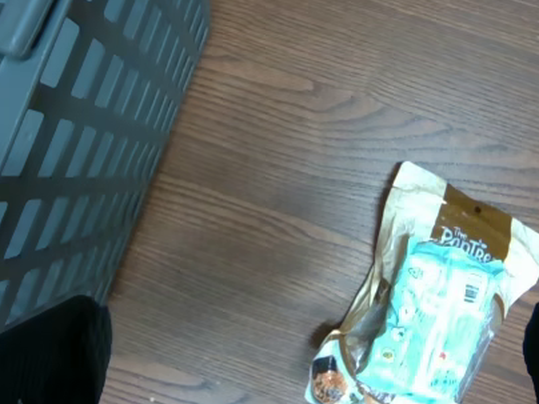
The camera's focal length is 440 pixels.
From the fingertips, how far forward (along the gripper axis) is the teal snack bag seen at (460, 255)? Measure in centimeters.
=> 21.3
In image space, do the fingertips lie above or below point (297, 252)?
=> below
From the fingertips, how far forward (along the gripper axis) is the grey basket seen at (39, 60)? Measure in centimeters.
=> 7.1
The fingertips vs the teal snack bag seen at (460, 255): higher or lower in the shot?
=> lower
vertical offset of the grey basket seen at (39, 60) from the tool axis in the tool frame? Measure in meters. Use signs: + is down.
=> -0.042
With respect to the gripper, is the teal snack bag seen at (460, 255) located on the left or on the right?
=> right
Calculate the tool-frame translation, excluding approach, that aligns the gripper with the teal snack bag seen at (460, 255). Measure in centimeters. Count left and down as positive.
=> -12.2, +14.4
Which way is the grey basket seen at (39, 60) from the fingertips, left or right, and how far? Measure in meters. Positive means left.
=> +0.088
